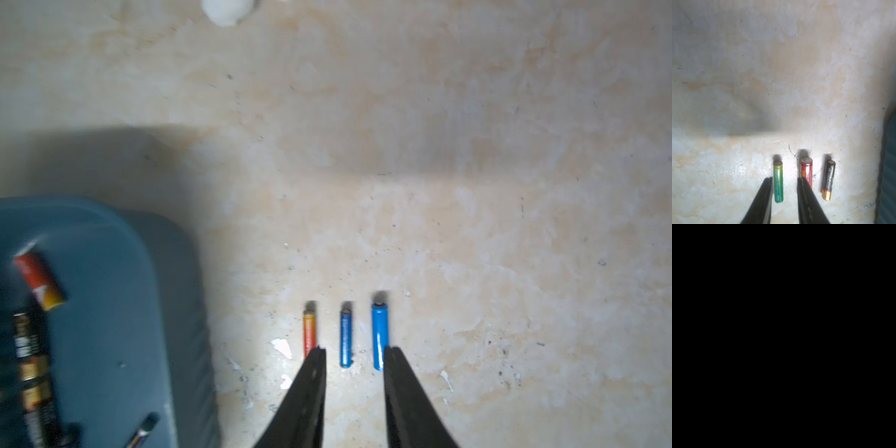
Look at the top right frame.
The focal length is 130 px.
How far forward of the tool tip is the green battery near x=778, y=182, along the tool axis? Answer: Approximately 2.4 centimeters.
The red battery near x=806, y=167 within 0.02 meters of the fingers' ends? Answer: No.
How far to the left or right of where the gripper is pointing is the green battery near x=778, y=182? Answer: Left by 1.0 centimeters.
